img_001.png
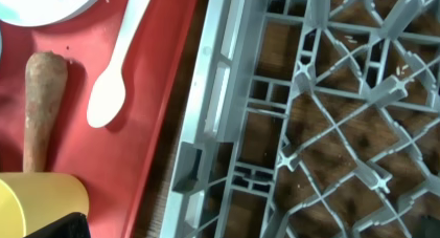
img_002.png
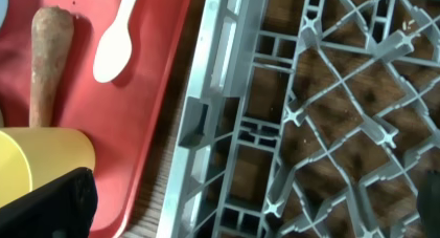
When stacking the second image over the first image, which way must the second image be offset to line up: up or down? Down
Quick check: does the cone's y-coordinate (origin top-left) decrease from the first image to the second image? Yes
